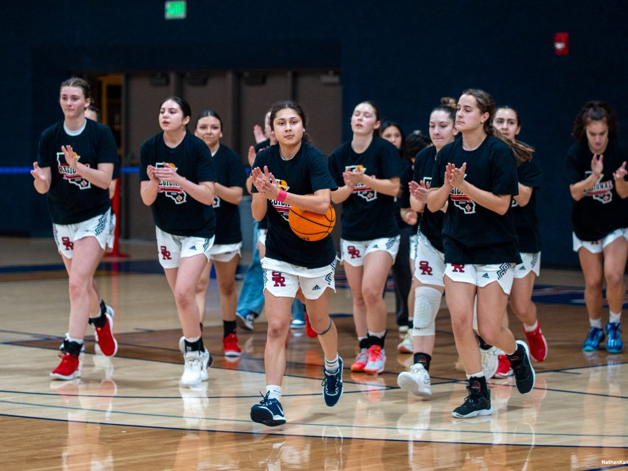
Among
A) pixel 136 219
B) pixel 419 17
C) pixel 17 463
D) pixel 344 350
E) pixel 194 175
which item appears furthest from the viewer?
pixel 136 219

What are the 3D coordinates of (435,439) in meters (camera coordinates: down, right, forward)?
(1.08, 0.64, 9.34)

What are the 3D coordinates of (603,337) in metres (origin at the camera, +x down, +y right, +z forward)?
(0.84, 2.39, 14.60)

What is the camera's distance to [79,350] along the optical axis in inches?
481

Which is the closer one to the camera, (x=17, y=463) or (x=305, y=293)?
(x=17, y=463)

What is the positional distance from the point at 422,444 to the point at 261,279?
7.10m

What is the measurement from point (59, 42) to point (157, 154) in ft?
70.6

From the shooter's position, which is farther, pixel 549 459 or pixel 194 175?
pixel 194 175

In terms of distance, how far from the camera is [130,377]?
12.3 meters

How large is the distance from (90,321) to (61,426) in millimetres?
3712

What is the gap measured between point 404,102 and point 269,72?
3.83 metres

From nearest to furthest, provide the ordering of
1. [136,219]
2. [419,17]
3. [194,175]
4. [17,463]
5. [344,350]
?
[17,463]
[194,175]
[344,350]
[419,17]
[136,219]

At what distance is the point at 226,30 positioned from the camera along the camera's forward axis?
1188 inches

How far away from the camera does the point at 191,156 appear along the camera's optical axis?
12.2m

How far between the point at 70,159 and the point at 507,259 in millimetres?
3270

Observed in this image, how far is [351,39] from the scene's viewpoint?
28174 mm

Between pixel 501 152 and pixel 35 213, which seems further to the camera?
pixel 35 213

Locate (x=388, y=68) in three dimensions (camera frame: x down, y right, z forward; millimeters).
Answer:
(-2624, 1162, 27724)

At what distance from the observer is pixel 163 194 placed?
12.3 meters

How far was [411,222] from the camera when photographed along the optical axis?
564 inches

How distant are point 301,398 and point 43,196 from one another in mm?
24034

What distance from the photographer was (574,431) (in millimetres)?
9602

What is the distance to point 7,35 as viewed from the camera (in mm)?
34377
